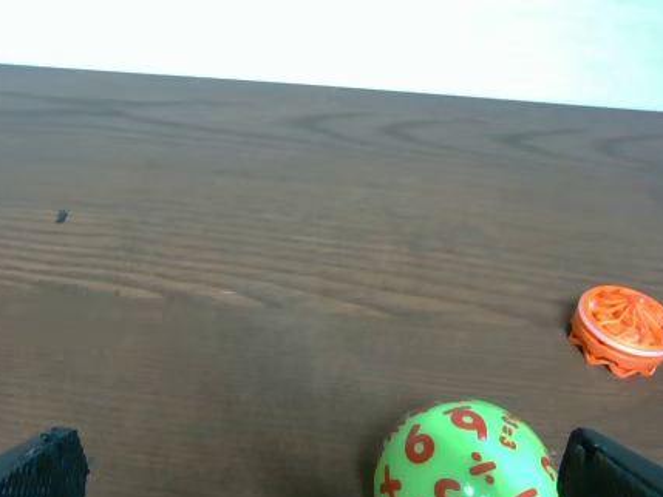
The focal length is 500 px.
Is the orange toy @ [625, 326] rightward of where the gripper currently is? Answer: Yes
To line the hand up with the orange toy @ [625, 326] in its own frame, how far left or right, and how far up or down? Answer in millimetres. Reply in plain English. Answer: To line the gripper up with the orange toy @ [625, 326] in its own frame, it should move 166 millimetres to the right and 68 millimetres down.
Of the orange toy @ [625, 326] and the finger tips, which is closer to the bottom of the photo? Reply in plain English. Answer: The finger tips are nearer the bottom of the photo than the orange toy @ [625, 326].
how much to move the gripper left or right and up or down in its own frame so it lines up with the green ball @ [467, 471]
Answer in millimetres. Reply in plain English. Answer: To center the green ball @ [467, 471] on the tool axis, the gripper moves 49 millimetres to the right and 52 millimetres down.
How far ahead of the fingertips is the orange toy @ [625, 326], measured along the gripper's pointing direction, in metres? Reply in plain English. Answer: The approach-axis offset between the TCP and the orange toy @ [625, 326] is 0.157 metres.
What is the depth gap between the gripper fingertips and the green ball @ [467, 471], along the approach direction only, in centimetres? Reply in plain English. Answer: The approach depth from the fingertips to the green ball @ [467, 471] is about 4.4 centimetres.
